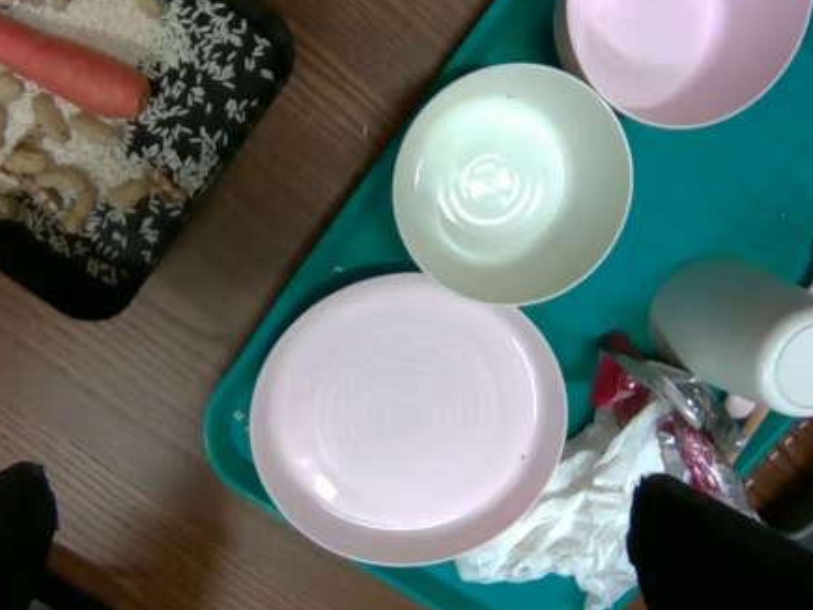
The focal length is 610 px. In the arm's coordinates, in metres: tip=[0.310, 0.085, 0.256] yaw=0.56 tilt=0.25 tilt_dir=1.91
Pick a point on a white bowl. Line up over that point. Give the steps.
White bowl: at (514, 161)
Going straight down, the gripper lands at: (316, 249)
Gap right in the image ≈ 0.109 m
Gap up in the image ≈ 0.050 m
Image right, in the arm's axes = (cos(yaw), sin(yaw)) = (cos(0.56), sin(0.56)) = (0.847, 0.531)
Image up, in the arm's axes = (-sin(yaw), cos(yaw)) = (-0.531, 0.847)
Move = gap right * image right + gap up * image up = 0.109 * (0.847, 0.531) + 0.050 * (-0.531, 0.847) = (0.066, 0.100) m
Target = tip + move = (0.310, 0.085) + (0.066, 0.100) = (0.376, 0.185) m
Distance to move = sqrt(0.066^2 + 0.100^2) = 0.120 m
Lined up before the move (within 0.02 m)? 0.120 >= 0.02, so no
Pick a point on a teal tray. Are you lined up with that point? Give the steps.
Teal tray: at (746, 180)
Going straight down, the gripper lands at: (316, 249)
Gap right in the image ≈ 0.250 m
Gap up in the image ≈ 0.041 m
Image right, in the arm's axes = (cos(yaw), sin(yaw)) = (cos(0.56), sin(0.56)) = (0.847, 0.531)
Image up, in the arm's axes = (-sin(yaw), cos(yaw)) = (-0.531, 0.847)
Move = gap right * image right + gap up * image up = 0.250 * (0.847, 0.531) + 0.041 * (-0.531, 0.847) = (0.190, 0.167) m
Target = tip + move = (0.310, 0.085) + (0.190, 0.167) = (0.500, 0.252) m
Distance to move = sqrt(0.190^2 + 0.167^2) = 0.253 m
Lined up (within 0.02 m)? 0.253 >= 0.02, so no
